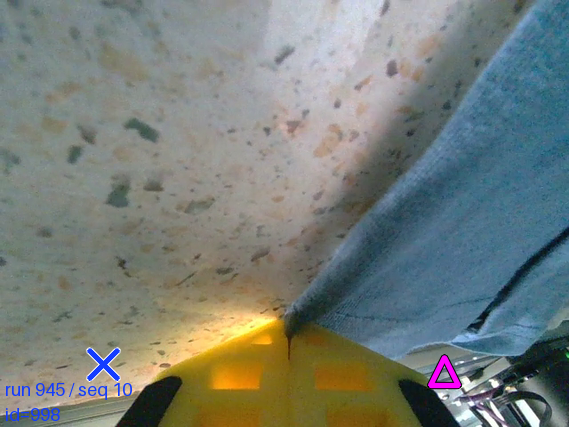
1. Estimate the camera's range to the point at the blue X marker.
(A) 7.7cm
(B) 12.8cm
(A)
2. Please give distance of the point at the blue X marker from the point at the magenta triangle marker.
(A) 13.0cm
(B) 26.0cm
(B)
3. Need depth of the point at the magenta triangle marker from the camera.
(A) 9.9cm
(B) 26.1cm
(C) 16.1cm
(B)
